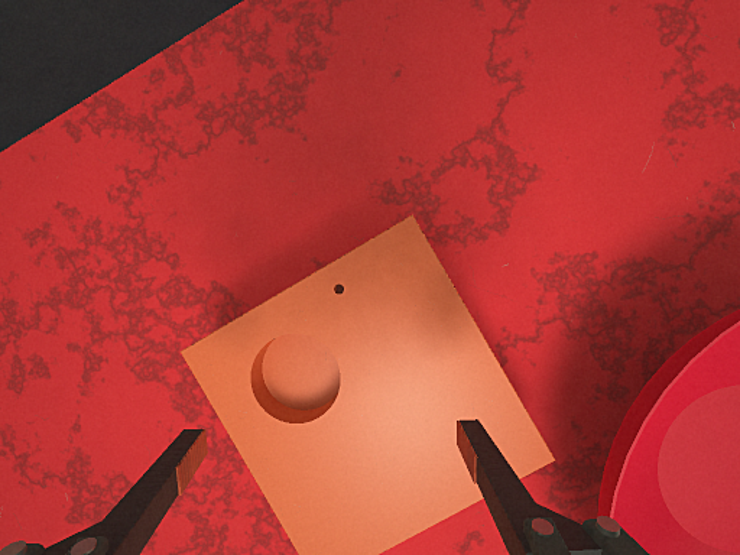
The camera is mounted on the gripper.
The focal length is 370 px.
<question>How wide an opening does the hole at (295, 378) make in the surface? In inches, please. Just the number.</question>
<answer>1.9</answer>
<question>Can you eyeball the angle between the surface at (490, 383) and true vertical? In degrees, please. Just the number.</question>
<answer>90</answer>
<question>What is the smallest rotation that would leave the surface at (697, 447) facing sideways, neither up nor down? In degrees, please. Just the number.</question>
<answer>90</answer>
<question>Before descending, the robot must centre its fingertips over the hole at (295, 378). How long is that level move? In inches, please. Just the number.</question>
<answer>1.2</answer>
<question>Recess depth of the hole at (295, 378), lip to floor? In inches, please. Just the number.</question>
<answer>0.7</answer>
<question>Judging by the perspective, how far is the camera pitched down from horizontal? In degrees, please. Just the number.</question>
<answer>87</answer>
